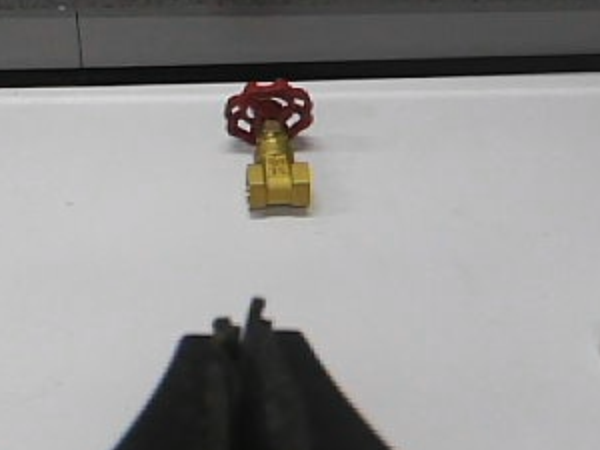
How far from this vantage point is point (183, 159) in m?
0.569

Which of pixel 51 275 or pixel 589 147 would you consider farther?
pixel 589 147

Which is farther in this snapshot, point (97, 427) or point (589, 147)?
point (589, 147)

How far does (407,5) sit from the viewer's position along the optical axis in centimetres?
60.4

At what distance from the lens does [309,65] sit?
635mm

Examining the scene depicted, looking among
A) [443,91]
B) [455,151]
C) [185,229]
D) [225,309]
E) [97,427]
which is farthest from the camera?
[443,91]

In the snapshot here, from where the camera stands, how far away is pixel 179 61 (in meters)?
0.623

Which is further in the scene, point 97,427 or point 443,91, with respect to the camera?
point 443,91

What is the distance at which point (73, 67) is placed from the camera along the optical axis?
0.620 meters

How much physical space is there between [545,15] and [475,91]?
0.063 meters

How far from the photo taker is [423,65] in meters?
0.644

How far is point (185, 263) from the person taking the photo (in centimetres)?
50.5

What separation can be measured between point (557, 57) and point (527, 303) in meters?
0.221

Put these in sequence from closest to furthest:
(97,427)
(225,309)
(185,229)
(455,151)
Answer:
(97,427)
(225,309)
(185,229)
(455,151)

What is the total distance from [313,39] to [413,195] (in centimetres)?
13.4

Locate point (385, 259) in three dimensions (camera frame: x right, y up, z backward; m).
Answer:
(0.044, -0.017, -0.514)

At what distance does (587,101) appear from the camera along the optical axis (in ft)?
2.064

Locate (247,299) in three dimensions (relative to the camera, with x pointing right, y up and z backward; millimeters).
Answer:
(-26, -37, -488)

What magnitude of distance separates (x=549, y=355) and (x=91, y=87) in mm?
328

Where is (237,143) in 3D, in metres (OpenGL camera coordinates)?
(-0.038, 0.049, -0.583)

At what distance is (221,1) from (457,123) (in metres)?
0.163

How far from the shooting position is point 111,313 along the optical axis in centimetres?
47.6

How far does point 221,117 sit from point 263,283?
147mm
